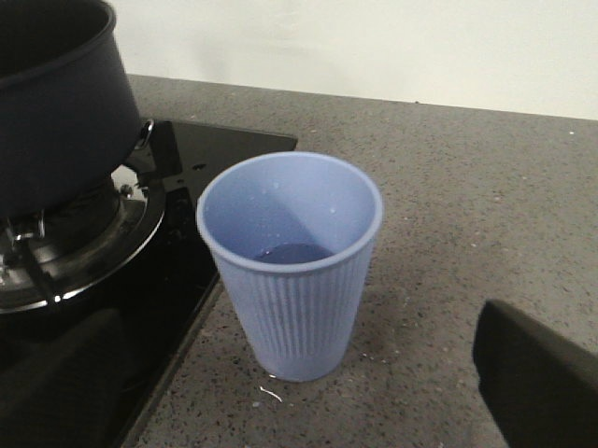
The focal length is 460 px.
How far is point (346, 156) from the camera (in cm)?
42.8
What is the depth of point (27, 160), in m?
0.24
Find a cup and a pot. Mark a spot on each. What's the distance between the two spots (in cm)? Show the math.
Cup: pixel (290, 221), depth ≈ 25.7 cm
Pot: pixel (69, 116), depth ≈ 24.7 cm
Gap in the image plane ≈ 13.1 cm
Depth gap = 25.7 - 24.7 = 1.0 cm
Distance = √(gap in the image plane² + depth gap²) = √(13.1² + 1.0²) = 13.1 cm
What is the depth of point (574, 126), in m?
0.45
